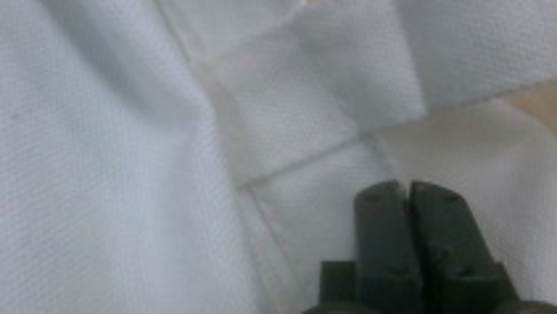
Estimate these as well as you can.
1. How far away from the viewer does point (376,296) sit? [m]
0.078m
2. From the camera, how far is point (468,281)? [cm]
7.5cm
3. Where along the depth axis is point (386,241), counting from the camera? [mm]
87mm
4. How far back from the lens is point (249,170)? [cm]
14.3cm
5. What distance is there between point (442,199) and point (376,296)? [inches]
1.2in
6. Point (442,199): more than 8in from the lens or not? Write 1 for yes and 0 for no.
0
